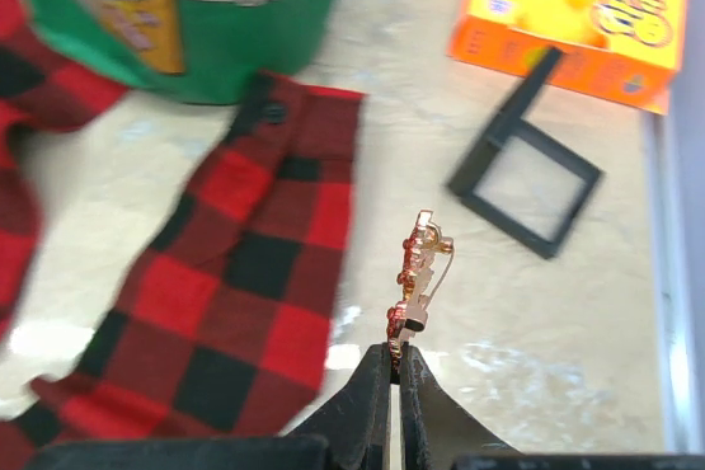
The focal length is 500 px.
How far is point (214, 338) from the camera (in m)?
0.27
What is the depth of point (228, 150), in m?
0.27
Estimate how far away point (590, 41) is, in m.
0.30
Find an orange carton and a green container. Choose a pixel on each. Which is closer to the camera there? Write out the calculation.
Orange carton: at (620, 31), depth ≈ 30.6 cm
Green container: at (170, 41), depth ≈ 24.1 cm
Depths: 24.1 < 30.6
Closer: green container
